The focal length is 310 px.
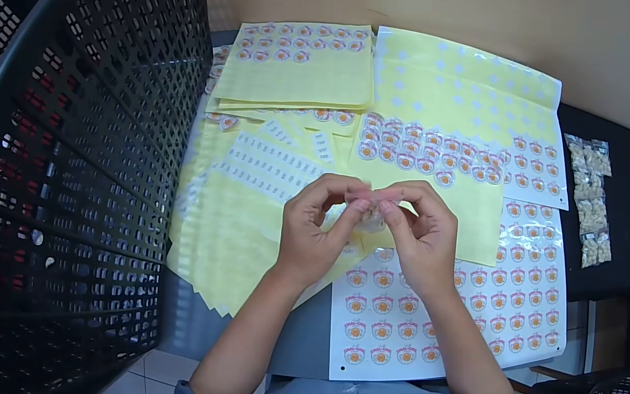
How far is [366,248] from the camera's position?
0.346 metres

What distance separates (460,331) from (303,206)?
189 millimetres

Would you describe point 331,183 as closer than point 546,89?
Yes

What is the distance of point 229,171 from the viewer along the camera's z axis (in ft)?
1.254

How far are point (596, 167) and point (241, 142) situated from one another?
2.056 feet

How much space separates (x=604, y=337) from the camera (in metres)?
0.886

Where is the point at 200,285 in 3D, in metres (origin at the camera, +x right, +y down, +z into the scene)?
(-0.138, 0.102, 0.343)

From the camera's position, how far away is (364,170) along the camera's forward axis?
1.229 feet

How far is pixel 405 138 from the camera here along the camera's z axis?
15.18 inches

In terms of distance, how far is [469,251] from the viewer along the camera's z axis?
340mm

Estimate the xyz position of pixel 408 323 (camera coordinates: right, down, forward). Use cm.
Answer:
(10.3, 14.3, 31.9)

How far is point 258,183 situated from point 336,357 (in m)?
0.222

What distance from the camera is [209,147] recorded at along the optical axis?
0.394 m

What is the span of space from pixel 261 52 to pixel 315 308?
1.181 ft

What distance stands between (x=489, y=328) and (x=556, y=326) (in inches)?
4.40

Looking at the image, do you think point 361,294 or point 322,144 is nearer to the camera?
point 361,294

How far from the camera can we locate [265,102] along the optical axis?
39.7cm

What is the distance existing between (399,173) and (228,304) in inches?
10.15

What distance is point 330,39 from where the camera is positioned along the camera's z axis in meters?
0.430

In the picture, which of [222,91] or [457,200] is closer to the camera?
[457,200]

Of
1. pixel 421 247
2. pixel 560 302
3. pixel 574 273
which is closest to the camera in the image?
pixel 421 247

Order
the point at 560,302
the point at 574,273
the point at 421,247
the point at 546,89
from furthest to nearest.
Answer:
1. the point at 574,273
2. the point at 546,89
3. the point at 560,302
4. the point at 421,247

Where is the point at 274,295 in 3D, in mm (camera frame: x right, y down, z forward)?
(-38, 90, 275)
